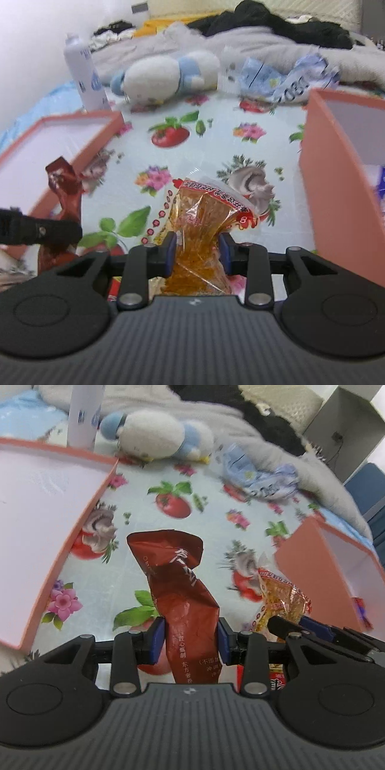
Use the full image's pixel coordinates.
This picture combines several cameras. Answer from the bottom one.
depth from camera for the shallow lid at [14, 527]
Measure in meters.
0.230 meters
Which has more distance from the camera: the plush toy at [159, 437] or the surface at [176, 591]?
The plush toy at [159, 437]
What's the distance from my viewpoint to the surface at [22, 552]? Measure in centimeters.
22.3 centimeters
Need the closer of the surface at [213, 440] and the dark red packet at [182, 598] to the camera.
The dark red packet at [182, 598]
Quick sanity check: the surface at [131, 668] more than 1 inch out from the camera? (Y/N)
Y
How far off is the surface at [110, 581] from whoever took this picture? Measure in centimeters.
26.2 centimeters
